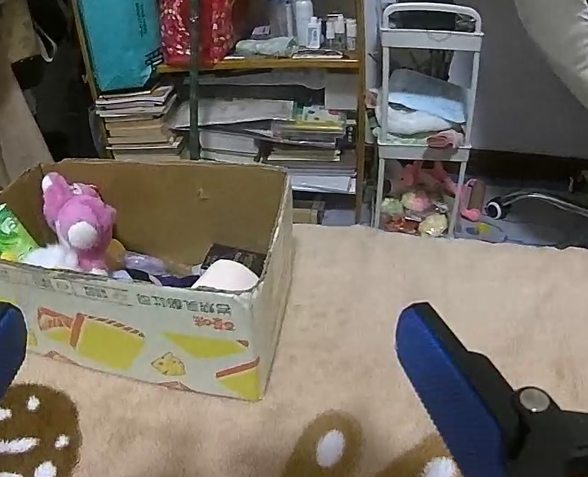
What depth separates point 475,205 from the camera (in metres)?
1.188

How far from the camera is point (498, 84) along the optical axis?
116.4 cm

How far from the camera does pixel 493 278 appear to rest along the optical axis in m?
0.398

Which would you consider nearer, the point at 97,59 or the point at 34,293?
the point at 34,293

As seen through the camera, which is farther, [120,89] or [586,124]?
[586,124]

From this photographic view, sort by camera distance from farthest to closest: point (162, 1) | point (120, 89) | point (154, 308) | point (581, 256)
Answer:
point (120, 89) > point (162, 1) > point (581, 256) > point (154, 308)

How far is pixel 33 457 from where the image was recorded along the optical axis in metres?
0.251

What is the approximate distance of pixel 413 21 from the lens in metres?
0.721

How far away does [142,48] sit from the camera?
3.000ft

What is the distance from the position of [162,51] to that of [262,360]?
0.895 m

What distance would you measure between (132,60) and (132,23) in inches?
3.69

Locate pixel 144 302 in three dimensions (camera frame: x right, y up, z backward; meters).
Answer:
(-0.087, -0.039, -0.250)

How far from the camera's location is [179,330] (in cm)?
26.2

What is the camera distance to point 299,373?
327 mm

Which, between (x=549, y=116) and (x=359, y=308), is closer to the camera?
(x=359, y=308)

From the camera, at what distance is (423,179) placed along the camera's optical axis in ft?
3.743

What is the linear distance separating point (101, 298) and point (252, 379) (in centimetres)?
11.2

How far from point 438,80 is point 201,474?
3.128 feet

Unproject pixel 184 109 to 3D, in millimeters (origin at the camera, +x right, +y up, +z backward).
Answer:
(-273, 325, -1060)

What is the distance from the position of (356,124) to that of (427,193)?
25.4cm

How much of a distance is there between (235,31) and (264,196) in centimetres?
74.8

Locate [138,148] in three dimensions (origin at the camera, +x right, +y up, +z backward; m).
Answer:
(-0.404, 0.234, -1.089)

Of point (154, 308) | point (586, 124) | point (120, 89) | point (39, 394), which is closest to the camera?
point (154, 308)
